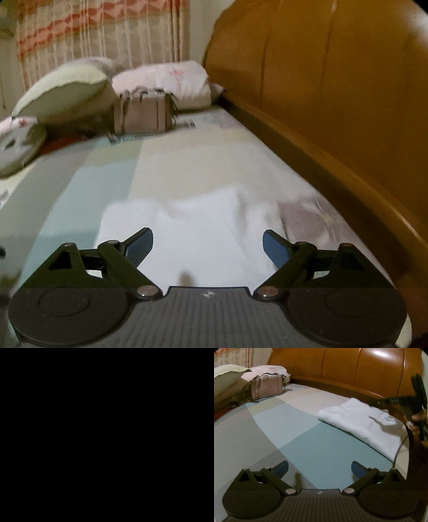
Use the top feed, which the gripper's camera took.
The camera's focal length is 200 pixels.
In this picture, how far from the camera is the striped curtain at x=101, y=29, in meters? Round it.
Roughly 1.66 meters.

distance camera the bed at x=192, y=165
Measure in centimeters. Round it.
The bed at x=192, y=165 sits about 43 centimeters away.

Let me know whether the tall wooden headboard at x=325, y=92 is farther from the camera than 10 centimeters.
Yes

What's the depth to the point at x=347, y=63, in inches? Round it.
Its depth is about 9 inches.

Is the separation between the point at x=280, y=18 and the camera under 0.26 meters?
No

